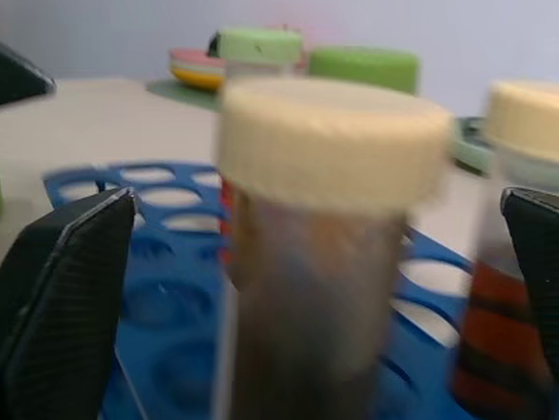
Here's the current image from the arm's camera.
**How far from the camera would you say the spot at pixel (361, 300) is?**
87 millimeters

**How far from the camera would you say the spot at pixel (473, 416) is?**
132 millimeters

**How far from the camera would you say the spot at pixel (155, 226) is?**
218 millimeters

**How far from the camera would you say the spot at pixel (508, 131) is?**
117 millimeters

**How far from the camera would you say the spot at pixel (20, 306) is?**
61 millimeters

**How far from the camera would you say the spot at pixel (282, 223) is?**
84 millimeters

